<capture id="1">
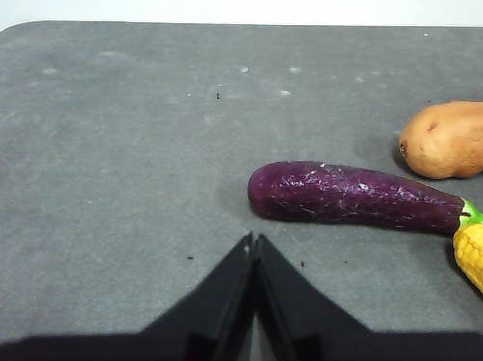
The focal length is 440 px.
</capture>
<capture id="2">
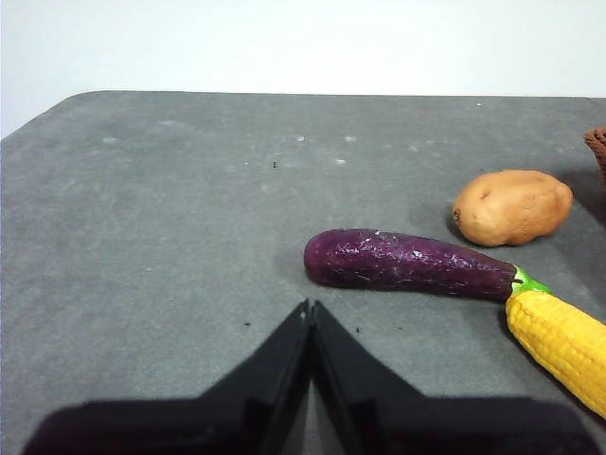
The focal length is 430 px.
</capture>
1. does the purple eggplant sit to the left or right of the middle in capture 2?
Right.
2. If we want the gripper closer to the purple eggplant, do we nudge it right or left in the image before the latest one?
Right.
